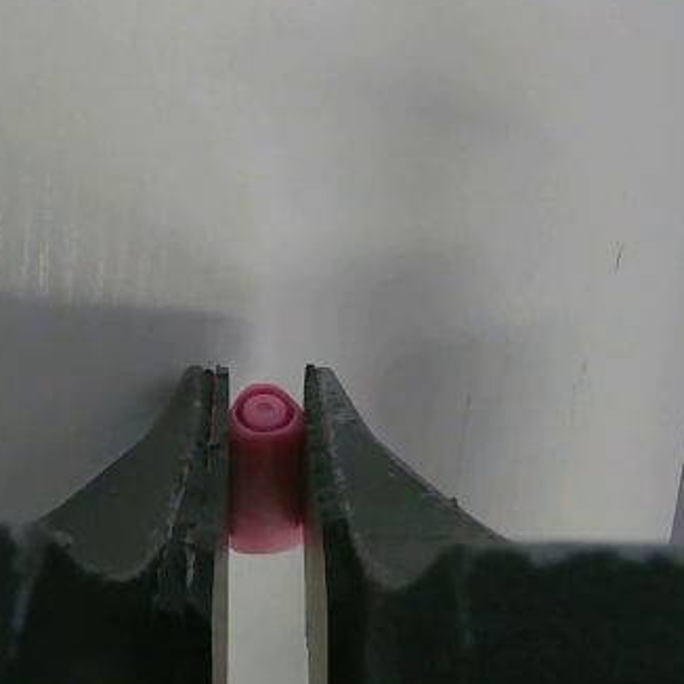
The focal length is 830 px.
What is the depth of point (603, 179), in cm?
28.6
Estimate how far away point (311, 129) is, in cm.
16.1
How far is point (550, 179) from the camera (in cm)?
25.2
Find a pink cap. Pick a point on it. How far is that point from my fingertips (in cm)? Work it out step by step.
Where the fingertips would meet: pixel (272, 383), depth ≈ 14.9 cm
Pink cap: pixel (267, 422), depth ≈ 12.6 cm
Forward = object depth - fingertip depth = 12.6 - 14.9 = -2.3 cm
Right of the fingertips ≈ -0.1 cm
Down from the fingertips ≈ 0.3 cm
Straight-line distance = sqrt(forward^2 + right^2 + down^2) = sqrt((-2.3)^2 + (-0.1)^2 + 0.3^2) = 2.3 cm
